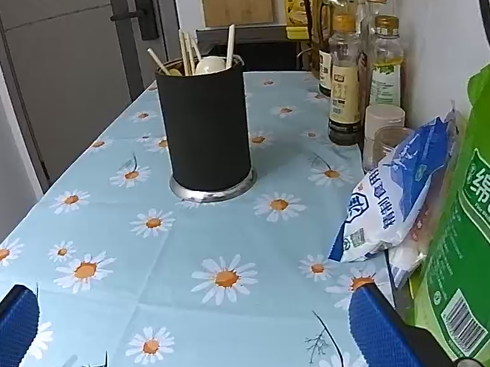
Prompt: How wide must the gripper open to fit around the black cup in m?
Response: 0.100 m

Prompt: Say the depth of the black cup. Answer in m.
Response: 0.438 m

